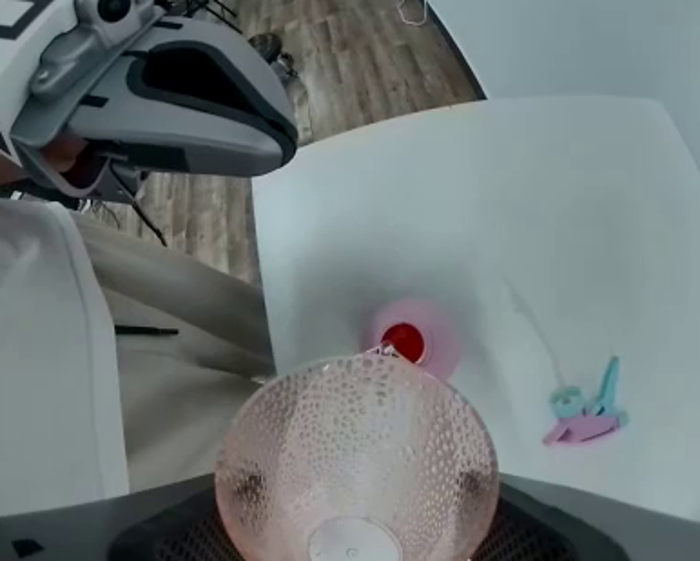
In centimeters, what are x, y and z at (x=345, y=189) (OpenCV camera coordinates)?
(-0.6, -10.7, 32.6)

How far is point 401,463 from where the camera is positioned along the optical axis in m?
0.065

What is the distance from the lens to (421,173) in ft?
1.003

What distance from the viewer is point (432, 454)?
0.209ft

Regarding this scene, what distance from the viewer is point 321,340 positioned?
0.954ft

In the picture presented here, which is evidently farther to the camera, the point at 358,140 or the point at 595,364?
the point at 358,140

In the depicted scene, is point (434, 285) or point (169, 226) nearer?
point (434, 285)

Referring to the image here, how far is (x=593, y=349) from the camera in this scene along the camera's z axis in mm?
214

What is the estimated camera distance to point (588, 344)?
0.712 feet

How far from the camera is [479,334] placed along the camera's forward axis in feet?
0.819

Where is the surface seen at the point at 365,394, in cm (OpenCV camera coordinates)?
(0.4, 3.2, 7.2)

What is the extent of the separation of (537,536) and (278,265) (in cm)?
32.5

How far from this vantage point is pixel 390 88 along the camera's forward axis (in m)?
1.345

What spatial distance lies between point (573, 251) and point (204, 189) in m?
1.735

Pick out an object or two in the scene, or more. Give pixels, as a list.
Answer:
- clear pinkish dimpled cup (354, 472)

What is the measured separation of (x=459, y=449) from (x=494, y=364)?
0.211 m

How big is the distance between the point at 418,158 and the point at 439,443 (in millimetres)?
314

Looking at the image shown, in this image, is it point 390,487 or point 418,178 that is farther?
point 418,178
